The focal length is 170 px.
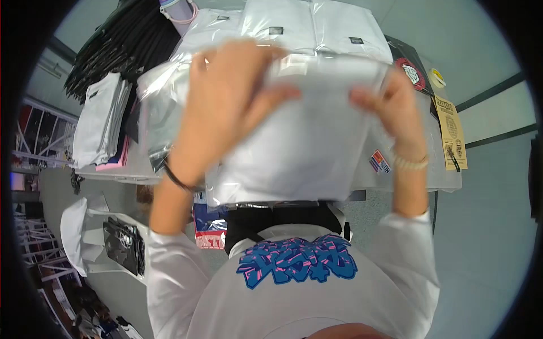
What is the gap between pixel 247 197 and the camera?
0.403 m

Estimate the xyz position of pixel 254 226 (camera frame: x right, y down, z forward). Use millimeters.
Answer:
(-76, 159, 549)

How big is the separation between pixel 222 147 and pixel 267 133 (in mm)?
69

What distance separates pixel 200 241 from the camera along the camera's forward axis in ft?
3.251

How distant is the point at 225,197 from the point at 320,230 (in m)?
0.280

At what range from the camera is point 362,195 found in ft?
3.112

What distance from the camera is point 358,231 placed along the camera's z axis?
40.98 inches

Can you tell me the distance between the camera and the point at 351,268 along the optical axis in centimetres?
20.3

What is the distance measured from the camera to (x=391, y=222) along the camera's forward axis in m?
0.269

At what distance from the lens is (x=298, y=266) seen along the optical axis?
219mm

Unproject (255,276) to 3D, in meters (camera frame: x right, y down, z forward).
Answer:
(-0.030, 0.132, 0.206)

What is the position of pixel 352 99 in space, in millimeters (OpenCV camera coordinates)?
(73, -77, 147)

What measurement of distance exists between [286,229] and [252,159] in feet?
1.037

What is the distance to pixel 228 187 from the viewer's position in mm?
398

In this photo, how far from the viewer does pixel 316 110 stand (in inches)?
6.35
